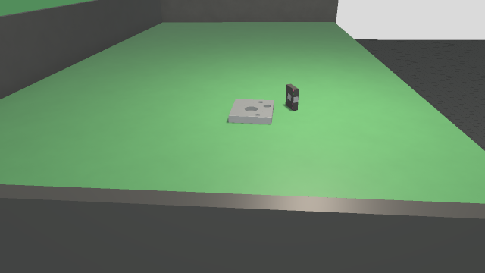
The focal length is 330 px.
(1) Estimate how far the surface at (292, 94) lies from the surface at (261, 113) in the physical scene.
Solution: 10.4cm.
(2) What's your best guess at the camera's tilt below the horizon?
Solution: 27°.
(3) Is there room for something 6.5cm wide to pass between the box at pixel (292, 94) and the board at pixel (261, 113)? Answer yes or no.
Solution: No.
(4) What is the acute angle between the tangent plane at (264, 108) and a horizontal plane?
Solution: 3°.
